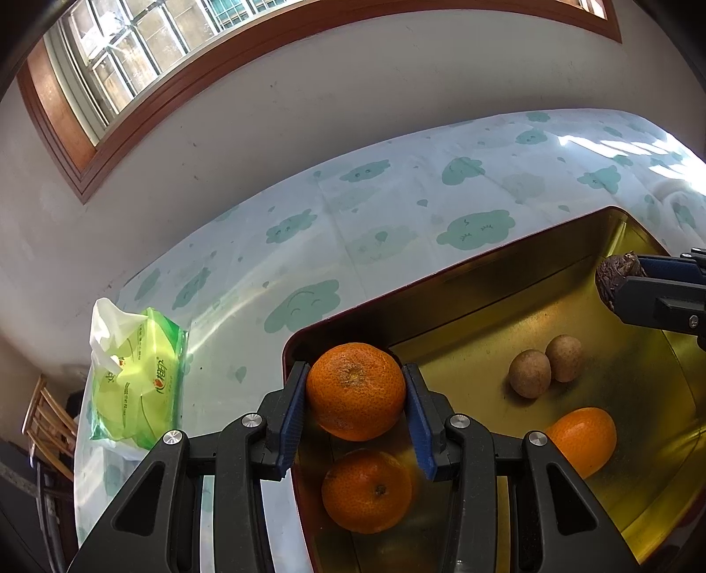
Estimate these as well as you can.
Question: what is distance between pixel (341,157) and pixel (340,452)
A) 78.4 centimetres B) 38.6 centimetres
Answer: B

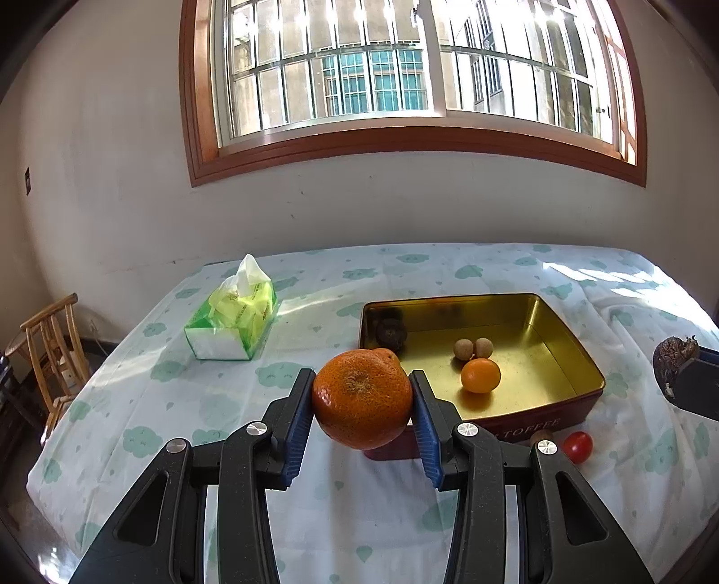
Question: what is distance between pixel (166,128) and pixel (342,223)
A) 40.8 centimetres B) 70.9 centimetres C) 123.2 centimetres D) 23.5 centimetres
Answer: B

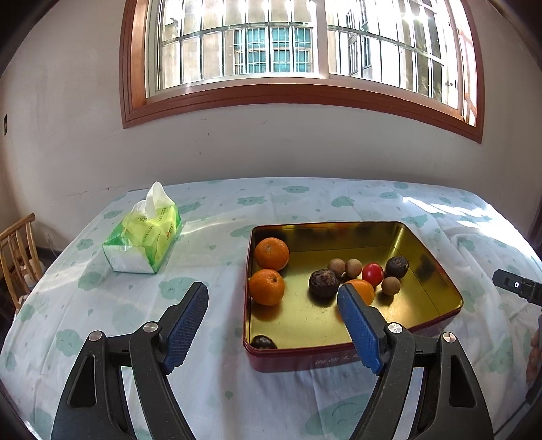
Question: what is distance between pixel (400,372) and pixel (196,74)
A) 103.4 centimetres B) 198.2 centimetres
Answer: A

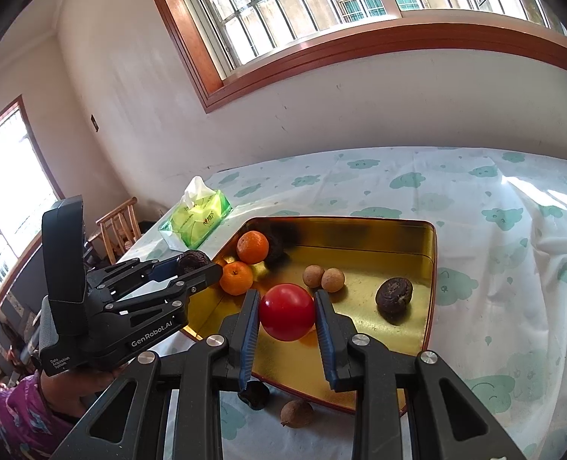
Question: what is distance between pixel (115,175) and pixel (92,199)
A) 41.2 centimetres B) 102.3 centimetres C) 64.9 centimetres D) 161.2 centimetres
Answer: A

